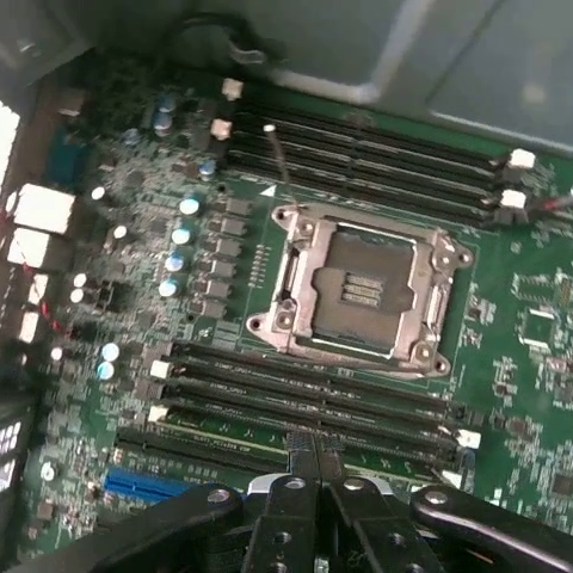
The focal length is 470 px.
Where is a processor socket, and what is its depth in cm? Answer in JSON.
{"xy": [362, 291], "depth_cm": 23.3}
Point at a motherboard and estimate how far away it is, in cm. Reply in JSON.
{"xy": [299, 262], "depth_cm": 23.0}
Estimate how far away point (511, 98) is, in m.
0.206
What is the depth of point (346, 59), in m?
0.212
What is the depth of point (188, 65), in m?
0.237
